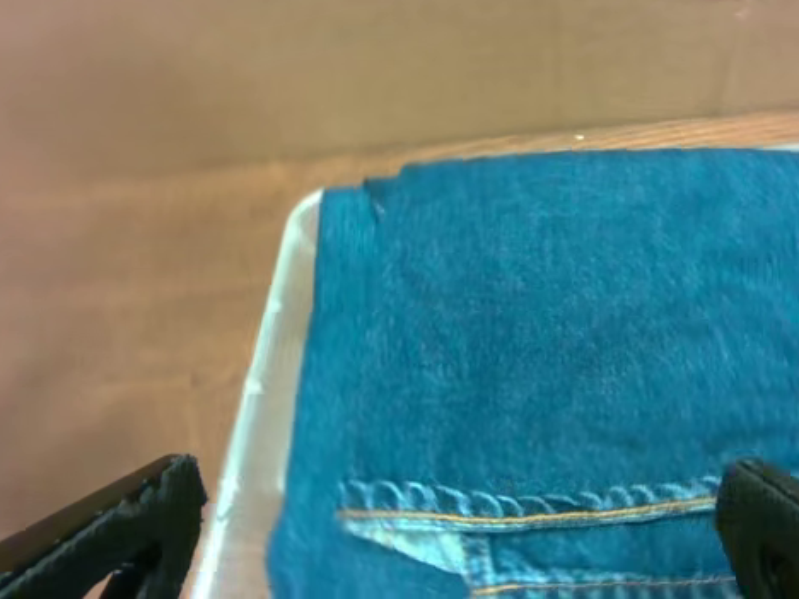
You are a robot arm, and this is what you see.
> Would the horizontal pixel coordinate of the centre be larger than that of the blue cloth at 612,319?
1: no 2: yes
1
> For someone facing the lens head-on, which arm, right or left, would have to reach across their body to touch the blue cloth at 612,319?
1: left 2: right
2
